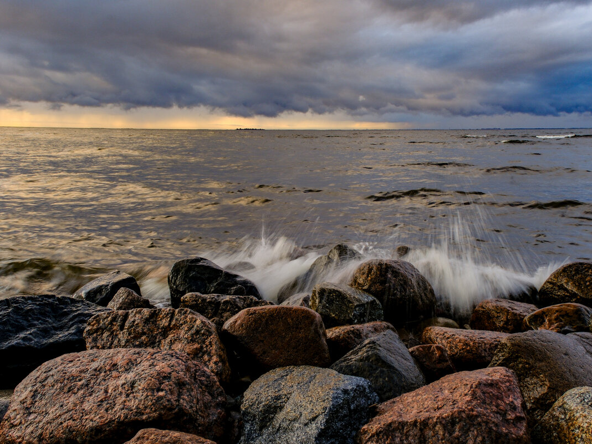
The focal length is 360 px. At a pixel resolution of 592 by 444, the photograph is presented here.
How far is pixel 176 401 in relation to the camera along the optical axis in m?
2.02

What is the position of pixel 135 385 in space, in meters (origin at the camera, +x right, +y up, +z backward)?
(-0.91, -0.93, -2.09)

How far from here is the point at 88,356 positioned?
2.48 m

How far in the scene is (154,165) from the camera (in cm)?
2315

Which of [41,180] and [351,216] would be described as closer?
[351,216]

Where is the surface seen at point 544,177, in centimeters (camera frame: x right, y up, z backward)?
(1130, 202, -1621)

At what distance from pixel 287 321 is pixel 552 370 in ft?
6.22

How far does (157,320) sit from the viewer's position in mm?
3019

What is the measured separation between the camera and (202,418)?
2.09m

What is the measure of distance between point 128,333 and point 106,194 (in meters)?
12.6

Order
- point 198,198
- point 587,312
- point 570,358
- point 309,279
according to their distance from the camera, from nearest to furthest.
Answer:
point 570,358 → point 587,312 → point 309,279 → point 198,198

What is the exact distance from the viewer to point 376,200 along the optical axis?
12.7 metres

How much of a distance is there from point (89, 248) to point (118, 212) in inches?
134

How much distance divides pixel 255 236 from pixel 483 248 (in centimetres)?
517

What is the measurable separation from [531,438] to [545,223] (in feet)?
29.7

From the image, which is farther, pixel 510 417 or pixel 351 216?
pixel 351 216

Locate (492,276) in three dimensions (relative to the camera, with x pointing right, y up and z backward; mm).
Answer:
(3196, -883, -5824)

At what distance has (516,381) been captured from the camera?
206 centimetres

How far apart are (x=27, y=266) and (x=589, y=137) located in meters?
71.2

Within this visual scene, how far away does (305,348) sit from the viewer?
280 cm

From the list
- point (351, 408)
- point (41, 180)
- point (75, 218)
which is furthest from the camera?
point (41, 180)

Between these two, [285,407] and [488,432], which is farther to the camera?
[285,407]

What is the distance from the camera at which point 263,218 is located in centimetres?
1076
